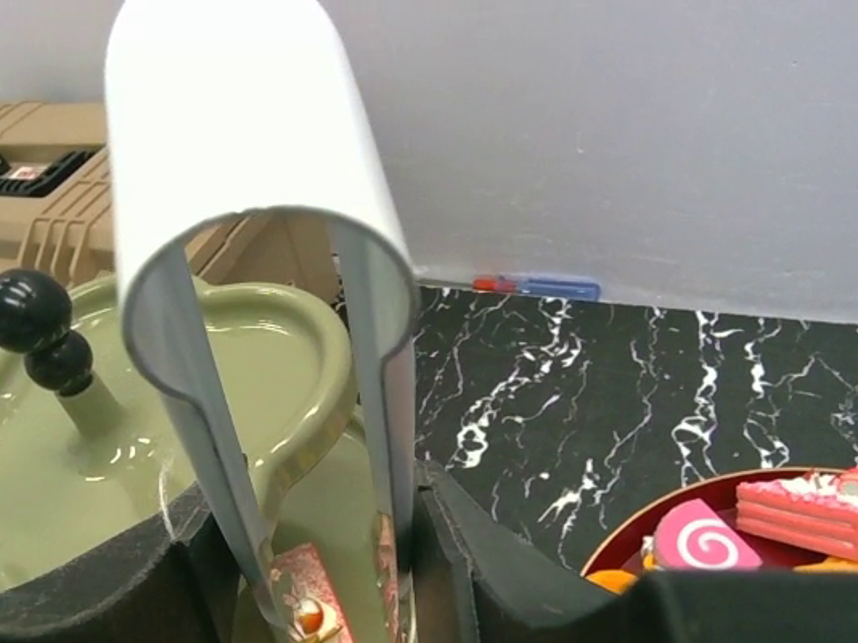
(1) Which direction, right or left, should a viewer glance to move from the pink toy pastry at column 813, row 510 over to the black knob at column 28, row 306 in this picture?
Solution: left
(2) If someone at the camera is told to take the leftmost of the two, which do they pick, the black knob or the pink toy pastry?
Solution: the black knob
(3) If two balls were rolled at equal speed straight from the camera, one to the black knob and one to the pink toy pastry, which object would be hit first, the pink toy pastry or the black knob?
Solution: the black knob
